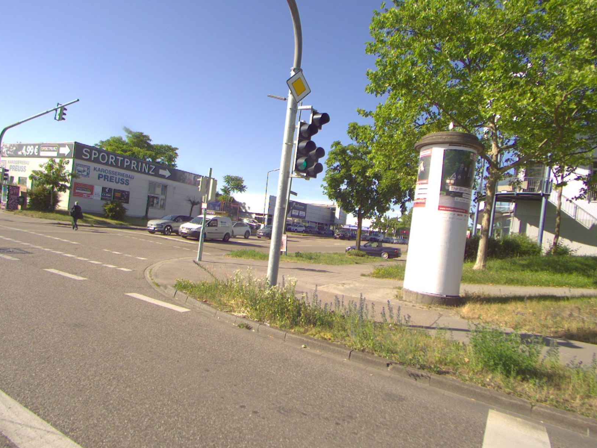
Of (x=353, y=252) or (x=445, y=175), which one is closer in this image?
(x=445, y=175)

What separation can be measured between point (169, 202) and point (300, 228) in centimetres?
3133

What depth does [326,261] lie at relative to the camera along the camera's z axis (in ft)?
65.0

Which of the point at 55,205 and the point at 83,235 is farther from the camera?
the point at 55,205

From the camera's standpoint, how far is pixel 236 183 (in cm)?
5145

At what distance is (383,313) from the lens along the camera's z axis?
25.4 feet

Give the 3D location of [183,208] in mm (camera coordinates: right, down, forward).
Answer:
(-14147, -1840, 44767)

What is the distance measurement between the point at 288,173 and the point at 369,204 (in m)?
20.8

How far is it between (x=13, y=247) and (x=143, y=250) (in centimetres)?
481

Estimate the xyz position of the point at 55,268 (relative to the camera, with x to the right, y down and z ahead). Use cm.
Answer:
(-595, 104, 869)

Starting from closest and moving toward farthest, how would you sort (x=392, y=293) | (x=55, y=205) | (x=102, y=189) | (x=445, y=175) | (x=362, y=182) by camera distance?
(x=445, y=175) < (x=392, y=293) < (x=362, y=182) < (x=55, y=205) < (x=102, y=189)

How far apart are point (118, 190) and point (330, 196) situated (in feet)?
77.3

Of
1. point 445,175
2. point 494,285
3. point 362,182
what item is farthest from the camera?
point 362,182

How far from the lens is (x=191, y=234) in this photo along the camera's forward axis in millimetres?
24224

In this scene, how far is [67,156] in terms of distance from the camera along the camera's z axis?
32754 millimetres

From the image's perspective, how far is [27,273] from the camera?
7570mm

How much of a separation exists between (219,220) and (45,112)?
39.2 ft

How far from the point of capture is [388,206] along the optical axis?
2690cm

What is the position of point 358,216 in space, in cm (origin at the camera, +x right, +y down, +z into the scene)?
(426, -52, 2654)

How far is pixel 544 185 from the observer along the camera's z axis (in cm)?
2681

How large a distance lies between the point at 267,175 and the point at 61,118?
108 feet

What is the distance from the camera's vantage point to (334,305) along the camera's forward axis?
26.4 ft

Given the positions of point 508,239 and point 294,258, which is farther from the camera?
point 508,239
